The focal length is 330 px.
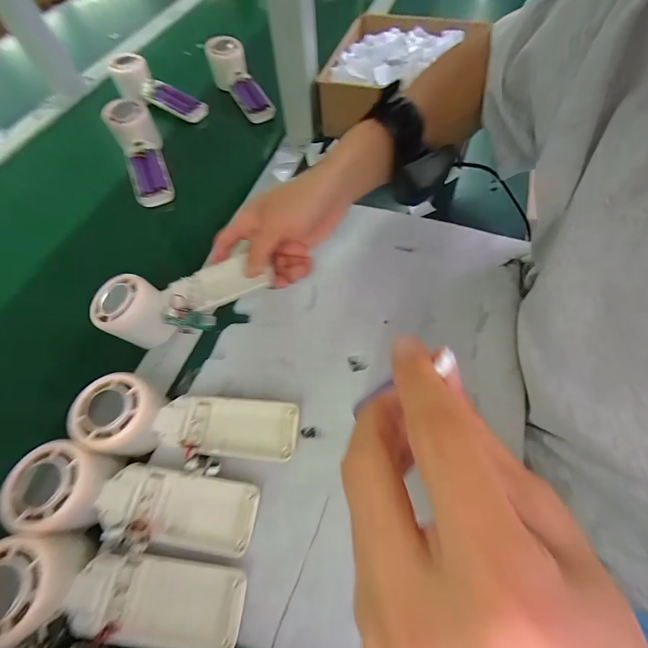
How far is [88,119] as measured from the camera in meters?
0.530

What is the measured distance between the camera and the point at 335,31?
3.040 ft

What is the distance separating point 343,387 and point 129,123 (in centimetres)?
46.0

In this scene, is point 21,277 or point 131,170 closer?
point 131,170

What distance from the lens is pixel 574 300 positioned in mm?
223

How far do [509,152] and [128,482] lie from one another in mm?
435

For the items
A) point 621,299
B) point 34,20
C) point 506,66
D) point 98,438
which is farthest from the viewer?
point 34,20

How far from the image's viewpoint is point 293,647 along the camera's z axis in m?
0.209

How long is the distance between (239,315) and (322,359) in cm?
10.2

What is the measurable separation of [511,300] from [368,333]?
0.139 metres

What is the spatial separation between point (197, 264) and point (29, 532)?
575 millimetres

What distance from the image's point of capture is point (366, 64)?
0.430 metres

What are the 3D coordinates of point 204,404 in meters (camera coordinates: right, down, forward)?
(-0.100, 0.068, 0.274)

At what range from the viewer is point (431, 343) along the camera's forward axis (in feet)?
1.002

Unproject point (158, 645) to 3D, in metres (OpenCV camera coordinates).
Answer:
(-0.102, 0.199, 0.203)

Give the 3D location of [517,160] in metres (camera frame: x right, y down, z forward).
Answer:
(0.188, -0.159, 0.318)

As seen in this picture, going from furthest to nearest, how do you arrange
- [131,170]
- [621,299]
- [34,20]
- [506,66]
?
[34,20] → [131,170] → [506,66] → [621,299]

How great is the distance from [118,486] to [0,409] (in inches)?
8.19

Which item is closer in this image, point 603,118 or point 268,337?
point 603,118

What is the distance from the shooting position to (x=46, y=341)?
1.186 feet

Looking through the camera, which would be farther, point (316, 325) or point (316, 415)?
point (316, 325)

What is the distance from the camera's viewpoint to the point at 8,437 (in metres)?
0.335

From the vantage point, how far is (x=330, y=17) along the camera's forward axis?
2.836ft
